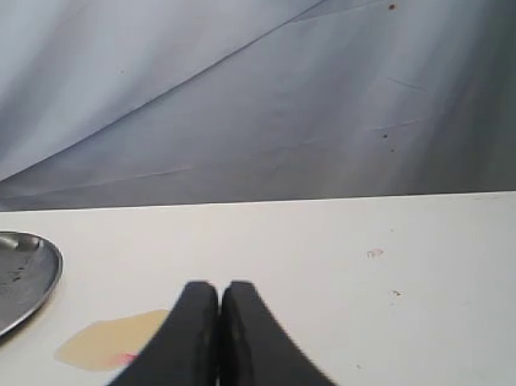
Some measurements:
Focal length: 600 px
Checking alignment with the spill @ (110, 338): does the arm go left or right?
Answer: left
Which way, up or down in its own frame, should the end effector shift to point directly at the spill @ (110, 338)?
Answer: It's down in the gripper's frame.
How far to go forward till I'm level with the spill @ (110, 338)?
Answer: I'd say 342 mm.
